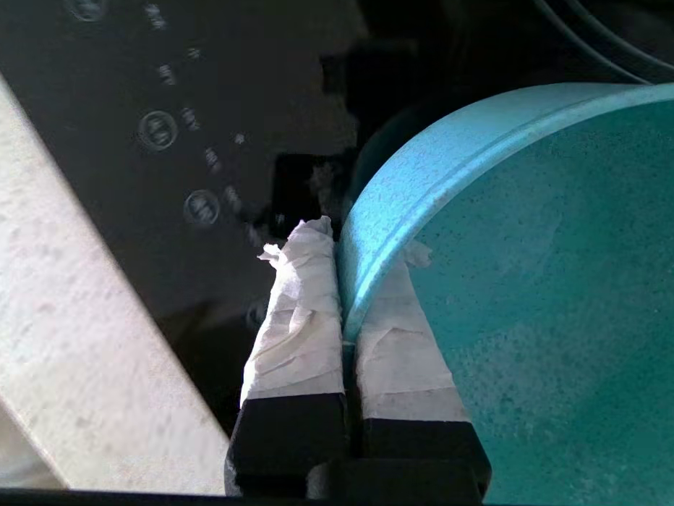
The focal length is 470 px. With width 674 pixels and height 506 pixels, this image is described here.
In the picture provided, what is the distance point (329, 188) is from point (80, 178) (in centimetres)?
9.9

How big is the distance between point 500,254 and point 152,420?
6.76 inches

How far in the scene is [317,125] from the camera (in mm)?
171

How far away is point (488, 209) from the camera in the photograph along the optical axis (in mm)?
172

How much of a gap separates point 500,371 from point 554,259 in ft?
0.163

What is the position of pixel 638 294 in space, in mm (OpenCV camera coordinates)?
(112, 16, 188)

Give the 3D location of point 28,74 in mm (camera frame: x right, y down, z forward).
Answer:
(-115, -67, 164)

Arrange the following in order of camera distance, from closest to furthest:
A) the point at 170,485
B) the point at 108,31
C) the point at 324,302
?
the point at 324,302 < the point at 108,31 < the point at 170,485

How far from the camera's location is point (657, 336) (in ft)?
0.610

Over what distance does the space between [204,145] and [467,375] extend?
13.8 centimetres

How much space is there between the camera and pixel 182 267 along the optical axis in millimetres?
189

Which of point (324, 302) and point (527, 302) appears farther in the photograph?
point (527, 302)

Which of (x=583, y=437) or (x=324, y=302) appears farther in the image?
(x=583, y=437)

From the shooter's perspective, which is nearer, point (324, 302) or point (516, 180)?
point (324, 302)

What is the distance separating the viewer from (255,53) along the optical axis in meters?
0.163

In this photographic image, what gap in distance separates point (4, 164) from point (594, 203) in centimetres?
22.7

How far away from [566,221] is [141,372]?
188 mm

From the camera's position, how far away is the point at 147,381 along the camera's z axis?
209 mm

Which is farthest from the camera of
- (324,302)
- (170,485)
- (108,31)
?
(170,485)

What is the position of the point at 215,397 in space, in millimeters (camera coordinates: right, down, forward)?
(-56, 66, 209)

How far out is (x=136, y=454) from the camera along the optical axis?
0.732ft

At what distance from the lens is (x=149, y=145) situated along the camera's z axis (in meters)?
0.173

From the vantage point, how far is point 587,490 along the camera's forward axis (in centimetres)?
18.0
